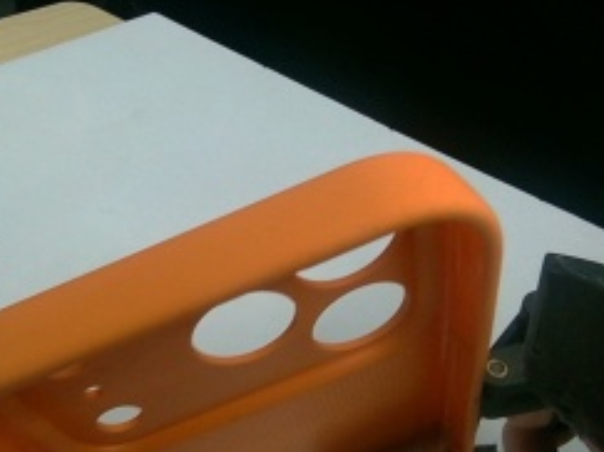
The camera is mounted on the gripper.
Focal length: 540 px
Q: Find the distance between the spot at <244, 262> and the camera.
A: 2.4in
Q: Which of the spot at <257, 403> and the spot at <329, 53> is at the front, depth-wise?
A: the spot at <257, 403>
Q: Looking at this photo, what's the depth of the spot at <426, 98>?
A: 36.0in
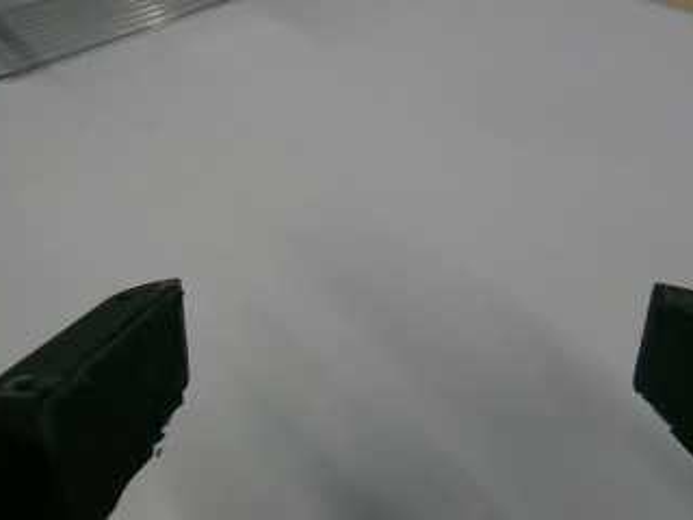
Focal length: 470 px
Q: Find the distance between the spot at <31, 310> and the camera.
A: 7.1in
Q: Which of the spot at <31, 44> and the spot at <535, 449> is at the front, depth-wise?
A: the spot at <535, 449>
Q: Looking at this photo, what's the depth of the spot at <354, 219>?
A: 8.0in
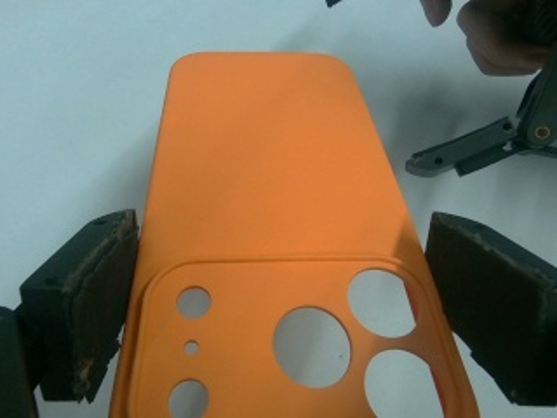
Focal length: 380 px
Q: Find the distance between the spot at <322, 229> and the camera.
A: 3.5in
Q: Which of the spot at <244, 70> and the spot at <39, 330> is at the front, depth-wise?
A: the spot at <39, 330>
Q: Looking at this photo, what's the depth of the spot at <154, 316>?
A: 2.9in
